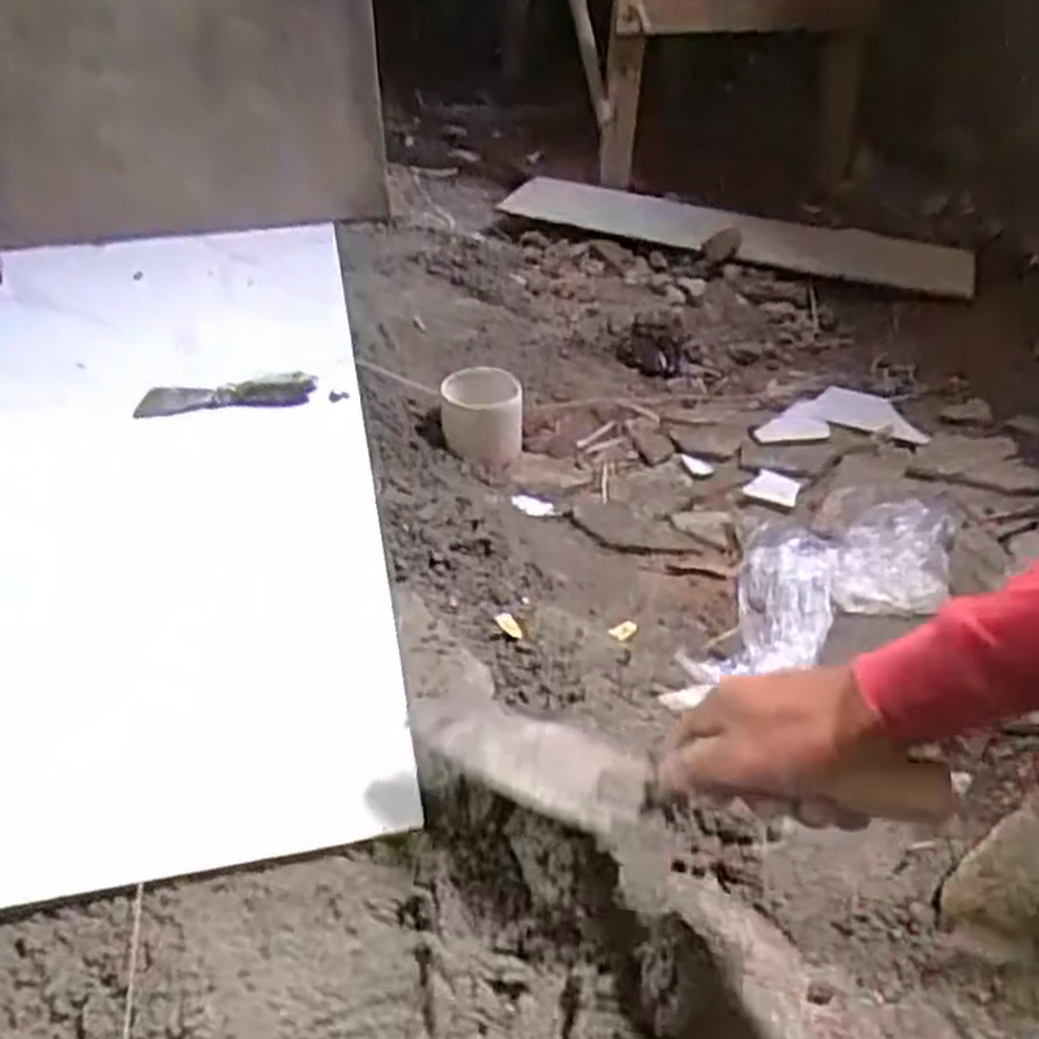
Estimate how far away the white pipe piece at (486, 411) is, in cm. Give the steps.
Edges: (484, 366), (484, 467)
Real size ≈ 11.9 cm
Apparent size = 467 − 366 = 101 px
Focal length ≈ 940 px
Distance from the camera = focal length × real size / apparent size = 940 × 11.9 / 101 = 110.8 cm
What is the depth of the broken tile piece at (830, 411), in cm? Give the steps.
Edges: (753, 435), (929, 437)
Real size ≈ 21.9 cm
Apparent size = √((929 − 753)² + (437 − 435)²) = 176 px
Distance from the camera = focal length × real size / apparent size = 940 × 21.9 / 176 = 117.0 cm
